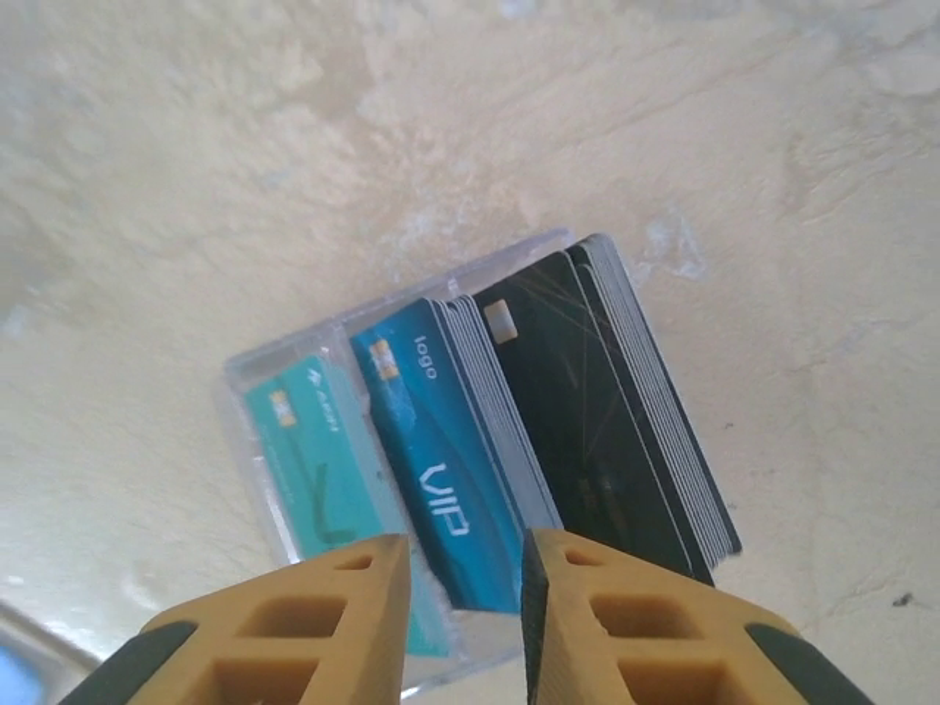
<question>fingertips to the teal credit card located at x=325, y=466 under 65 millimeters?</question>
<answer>No</answer>
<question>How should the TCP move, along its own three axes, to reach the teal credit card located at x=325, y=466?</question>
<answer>42 millimeters to the left, 32 millimeters down, 64 millimeters forward</answer>
